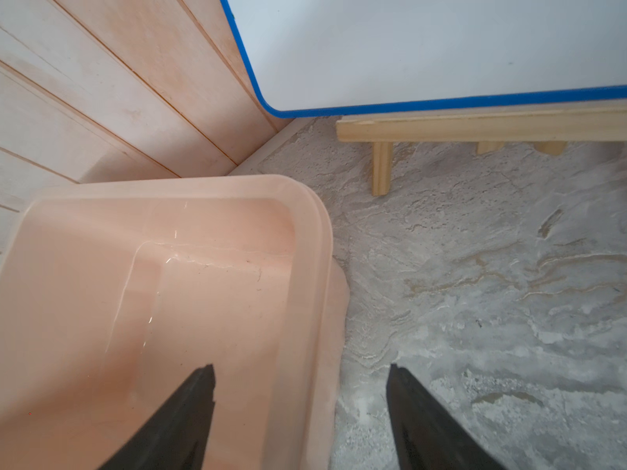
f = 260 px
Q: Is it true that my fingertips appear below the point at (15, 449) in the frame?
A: No
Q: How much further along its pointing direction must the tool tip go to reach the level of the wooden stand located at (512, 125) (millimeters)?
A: 88 millimeters
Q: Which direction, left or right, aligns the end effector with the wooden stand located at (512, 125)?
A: Right
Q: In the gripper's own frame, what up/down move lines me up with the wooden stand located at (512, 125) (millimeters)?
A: 72 millimeters up
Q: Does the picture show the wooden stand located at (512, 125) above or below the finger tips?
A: Above
